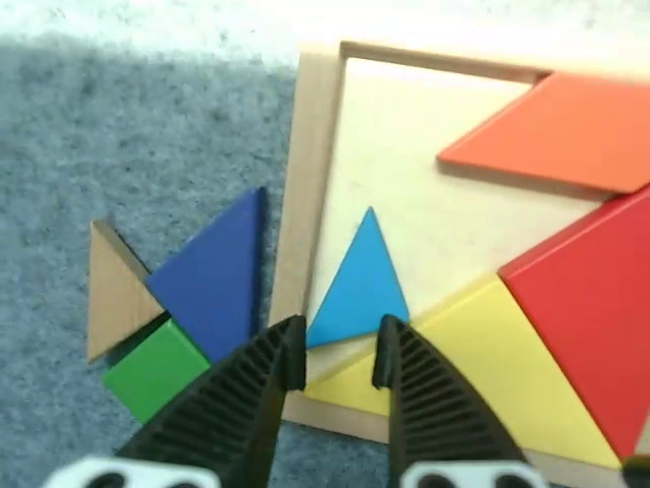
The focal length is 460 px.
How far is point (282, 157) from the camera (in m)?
0.134
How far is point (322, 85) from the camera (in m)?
0.119
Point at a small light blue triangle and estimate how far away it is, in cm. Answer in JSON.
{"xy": [358, 285], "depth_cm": 13.3}
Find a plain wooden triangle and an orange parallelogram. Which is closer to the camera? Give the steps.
Plain wooden triangle: pixel (117, 294), depth ≈ 14.1 cm
Orange parallelogram: pixel (560, 132), depth ≈ 11.2 cm
Comparison: 11.2 < 14.1
Closer to the camera: orange parallelogram
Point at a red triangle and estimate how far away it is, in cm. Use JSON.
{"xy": [588, 306], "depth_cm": 12.1}
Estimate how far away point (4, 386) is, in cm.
16.7
